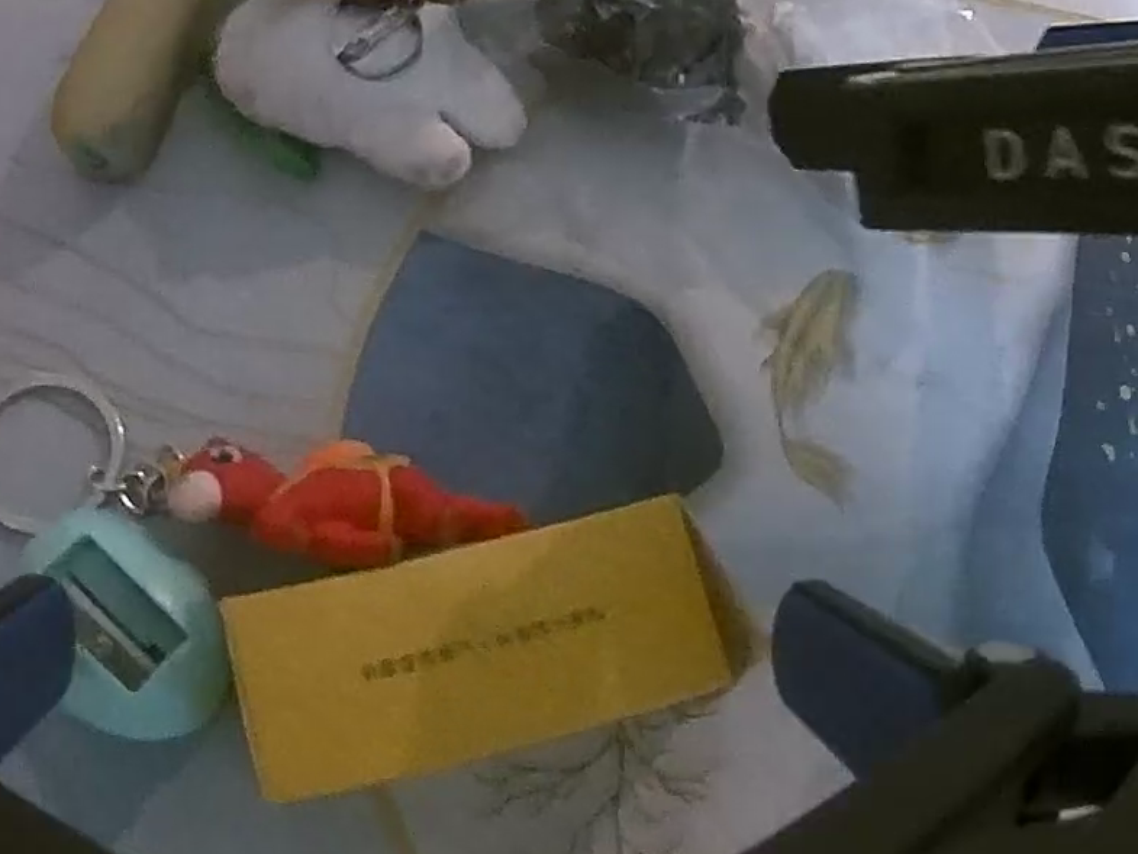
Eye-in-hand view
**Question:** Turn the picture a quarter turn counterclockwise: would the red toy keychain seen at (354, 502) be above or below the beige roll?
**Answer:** Above.

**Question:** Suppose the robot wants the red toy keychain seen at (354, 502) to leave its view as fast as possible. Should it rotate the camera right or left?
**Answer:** Right.

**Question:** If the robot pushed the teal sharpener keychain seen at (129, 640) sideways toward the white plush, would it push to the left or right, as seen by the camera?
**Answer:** Right.

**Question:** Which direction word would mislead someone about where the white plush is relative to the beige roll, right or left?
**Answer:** Left.

